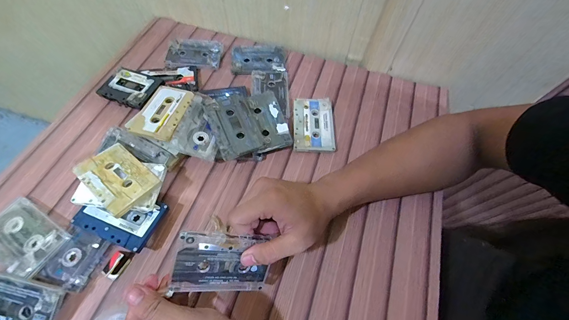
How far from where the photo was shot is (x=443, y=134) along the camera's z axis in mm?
333

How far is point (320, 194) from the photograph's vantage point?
0.30 metres

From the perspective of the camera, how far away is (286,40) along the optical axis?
505mm

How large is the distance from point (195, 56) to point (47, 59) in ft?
2.32

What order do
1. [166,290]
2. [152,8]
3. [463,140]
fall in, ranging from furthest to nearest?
[152,8], [463,140], [166,290]

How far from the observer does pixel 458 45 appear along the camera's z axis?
405 mm

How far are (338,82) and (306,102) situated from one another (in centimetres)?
8.4

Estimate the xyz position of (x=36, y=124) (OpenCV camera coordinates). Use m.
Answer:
(-1.200, -0.174, 1.261)

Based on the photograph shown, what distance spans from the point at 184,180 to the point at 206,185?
0.03 m

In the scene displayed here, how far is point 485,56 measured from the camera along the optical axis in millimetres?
407

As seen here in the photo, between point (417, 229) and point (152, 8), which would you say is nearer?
point (417, 229)

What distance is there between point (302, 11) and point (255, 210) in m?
0.36

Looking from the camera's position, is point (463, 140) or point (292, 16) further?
point (292, 16)

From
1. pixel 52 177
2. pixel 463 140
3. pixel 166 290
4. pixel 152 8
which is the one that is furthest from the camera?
pixel 152 8

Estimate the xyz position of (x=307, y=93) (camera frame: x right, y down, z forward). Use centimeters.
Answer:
(4.1, -11.6, 45.8)

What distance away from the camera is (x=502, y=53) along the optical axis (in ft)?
1.29

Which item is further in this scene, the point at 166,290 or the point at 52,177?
the point at 52,177

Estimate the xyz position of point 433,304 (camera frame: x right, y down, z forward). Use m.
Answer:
(0.178, 0.172, 0.310)

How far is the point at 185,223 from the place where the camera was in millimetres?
340

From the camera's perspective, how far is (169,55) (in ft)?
1.57

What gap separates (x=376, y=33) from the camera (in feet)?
1.43

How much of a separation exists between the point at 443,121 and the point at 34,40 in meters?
1.08

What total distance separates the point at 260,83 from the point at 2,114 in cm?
159.2
